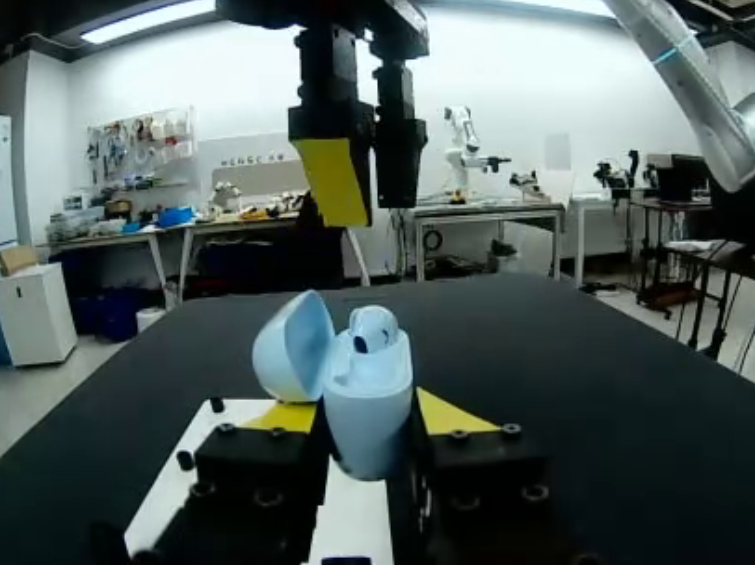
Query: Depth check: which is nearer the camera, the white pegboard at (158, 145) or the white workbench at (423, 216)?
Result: the white workbench
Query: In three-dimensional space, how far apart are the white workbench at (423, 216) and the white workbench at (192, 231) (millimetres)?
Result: 1543 mm
